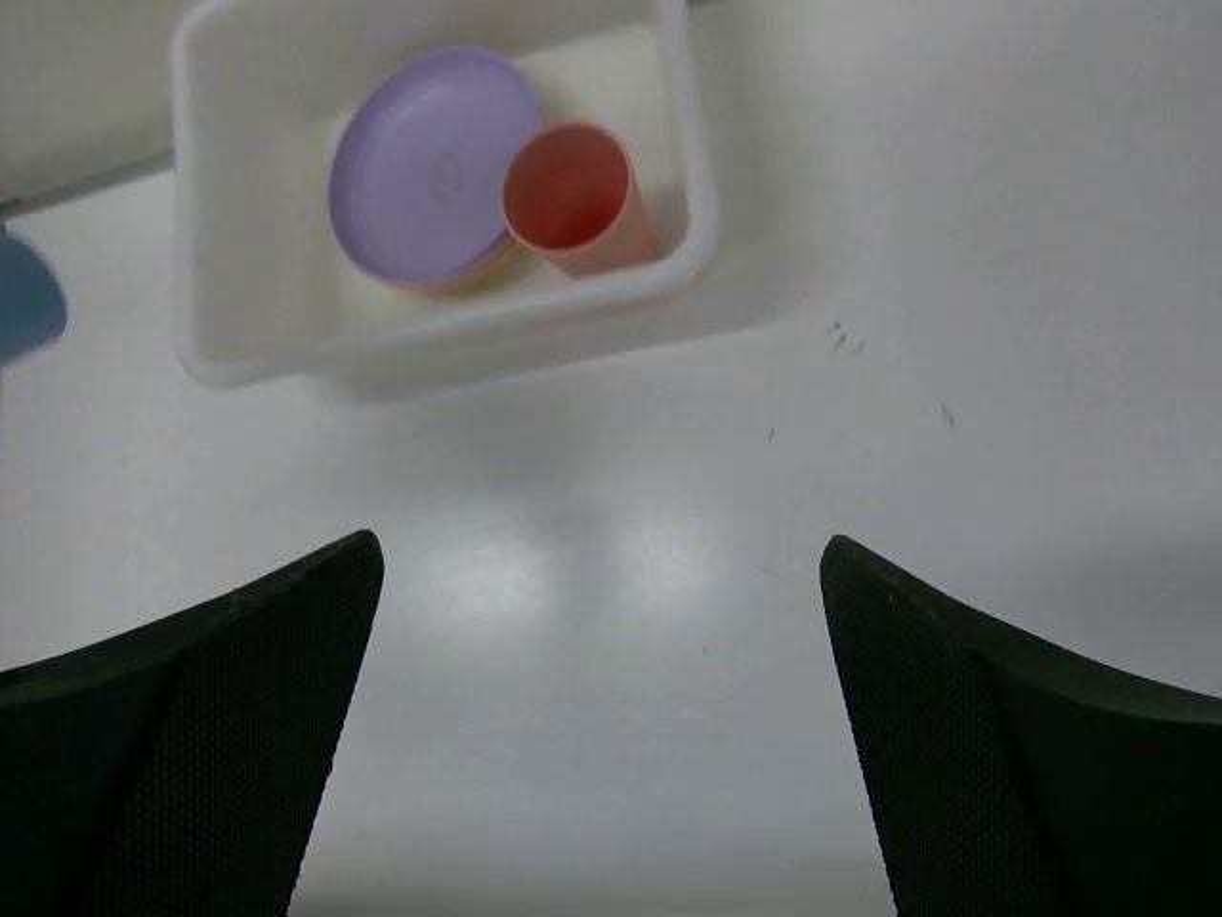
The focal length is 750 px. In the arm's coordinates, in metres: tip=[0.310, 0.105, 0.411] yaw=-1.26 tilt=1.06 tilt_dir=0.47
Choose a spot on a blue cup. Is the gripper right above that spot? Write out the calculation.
Blue cup: at (31, 297)
Going straight down, the gripper lands at: (785, 570)
Offset right in the picture ≈ -0.321 m
Offset up in the picture ≈ 0.125 m
Picture right, in the arm's axes = (cos(yaw), sin(yaw)) = (cos(-1.26), sin(-1.26)) = (0.306, -0.952)
Picture up, in the arm's axes = (-sin(yaw), cos(yaw)) = (0.952, 0.306)
Move = offset right × picture right + offset up × picture up = -0.321 × (0.306, -0.952) + 0.125 × (0.952, 0.306) = (0.021, 0.344) m
New position = tip + move = (0.310, 0.105) + (0.021, 0.344) = (0.331, 0.449) m
Distance to move = √(0.021² + 0.344²) = 0.345 m
Lined up (within 0.02 m)? 0.345 ≥ 0.02, so no
